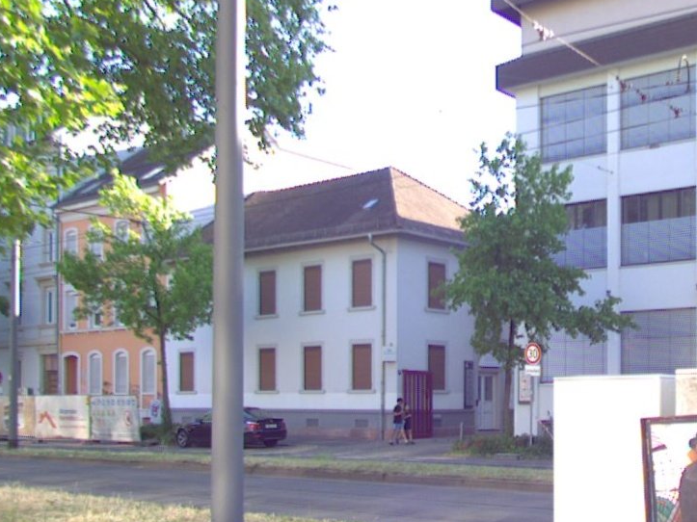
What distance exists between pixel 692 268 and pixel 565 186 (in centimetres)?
507

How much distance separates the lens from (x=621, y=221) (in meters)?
30.9

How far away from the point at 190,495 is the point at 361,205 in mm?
25832

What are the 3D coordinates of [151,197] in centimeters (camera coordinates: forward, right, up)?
(4898, -915, 281)

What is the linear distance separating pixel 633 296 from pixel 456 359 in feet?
36.2

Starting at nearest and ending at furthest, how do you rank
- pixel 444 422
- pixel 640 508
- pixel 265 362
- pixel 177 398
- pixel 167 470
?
pixel 640 508
pixel 167 470
pixel 444 422
pixel 265 362
pixel 177 398

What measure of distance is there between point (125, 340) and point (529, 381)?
2433cm

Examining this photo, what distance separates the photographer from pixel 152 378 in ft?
158

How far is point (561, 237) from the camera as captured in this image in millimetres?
28780

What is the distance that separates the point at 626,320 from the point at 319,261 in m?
16.3

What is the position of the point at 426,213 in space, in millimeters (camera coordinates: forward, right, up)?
(41916, 3433, 2009)

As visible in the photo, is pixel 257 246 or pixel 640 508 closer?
pixel 640 508

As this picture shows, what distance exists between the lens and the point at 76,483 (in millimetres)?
20526

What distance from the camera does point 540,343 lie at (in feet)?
106

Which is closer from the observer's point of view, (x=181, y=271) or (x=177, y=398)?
(x=181, y=271)

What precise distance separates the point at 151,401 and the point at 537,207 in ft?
85.1

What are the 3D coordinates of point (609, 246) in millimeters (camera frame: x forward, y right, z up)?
(30794, 8509, 552)

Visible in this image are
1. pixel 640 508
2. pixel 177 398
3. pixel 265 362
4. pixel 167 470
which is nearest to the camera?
pixel 640 508

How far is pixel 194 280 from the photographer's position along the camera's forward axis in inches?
1536

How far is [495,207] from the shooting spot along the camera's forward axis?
26.4 metres

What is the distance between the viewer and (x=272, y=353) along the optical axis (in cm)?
4201

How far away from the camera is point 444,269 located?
130 feet

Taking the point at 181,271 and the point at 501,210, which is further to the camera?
the point at 181,271
